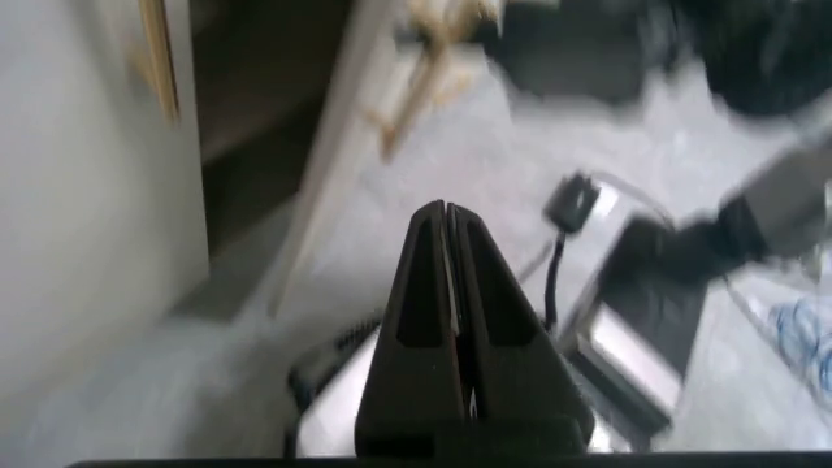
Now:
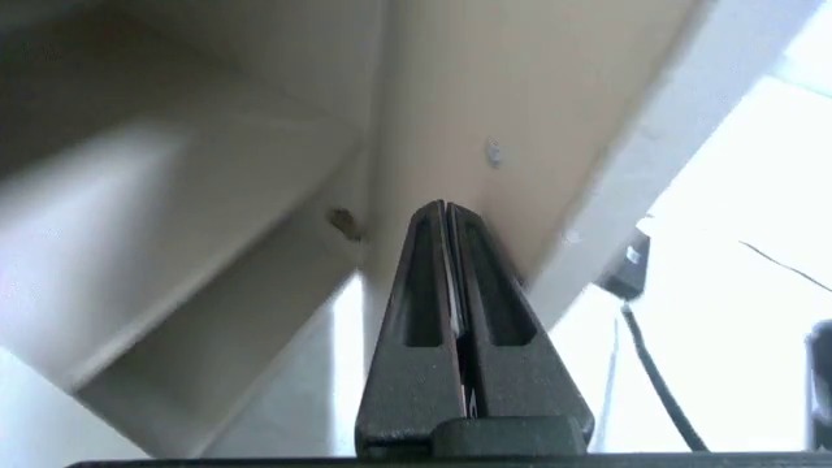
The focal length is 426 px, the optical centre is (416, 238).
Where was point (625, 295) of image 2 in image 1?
[565, 229]
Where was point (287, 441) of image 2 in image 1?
[280, 271]
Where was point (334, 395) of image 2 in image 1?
[321, 246]
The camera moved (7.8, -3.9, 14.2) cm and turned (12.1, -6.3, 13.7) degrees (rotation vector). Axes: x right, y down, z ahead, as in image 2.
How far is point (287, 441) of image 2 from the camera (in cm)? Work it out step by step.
In image 1: (280, 271)
Lens distortion: small
Without the rotation = (280, 271) rotated by (-12.1, 6.3, -13.7) degrees = (347, 388)
Shift in x = 347 − 287 = 60 px
Pixels from centre = 347 − 416 = -69 px
Depth = (focal length × move right − pixels from centre × move ahead) ÷ shift = (426 × 7.8 − (-69) × 14.2) ÷ 60 = (3322.8 − (-979.8)) ÷ 60 = 4302.6 ÷ 60 = 71.7 cm
